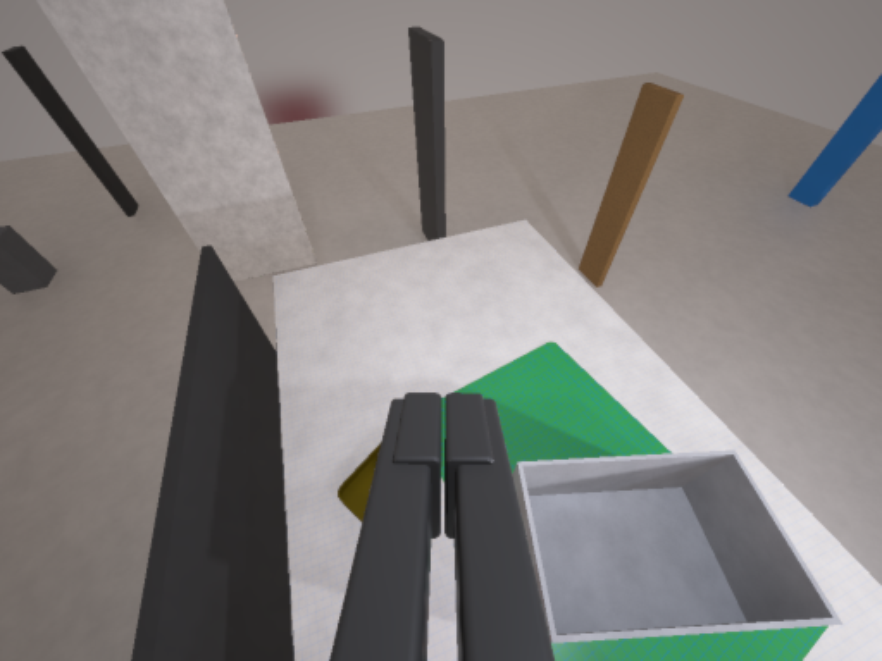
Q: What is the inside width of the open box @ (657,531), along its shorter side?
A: 154 mm
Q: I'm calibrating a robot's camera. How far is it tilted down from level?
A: 49 deg
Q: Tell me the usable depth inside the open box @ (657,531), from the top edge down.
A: 126 mm
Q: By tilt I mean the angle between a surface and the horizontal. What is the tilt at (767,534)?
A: 90 deg
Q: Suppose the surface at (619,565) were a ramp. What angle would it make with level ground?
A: 0 deg
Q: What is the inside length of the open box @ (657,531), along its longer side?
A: 259 mm
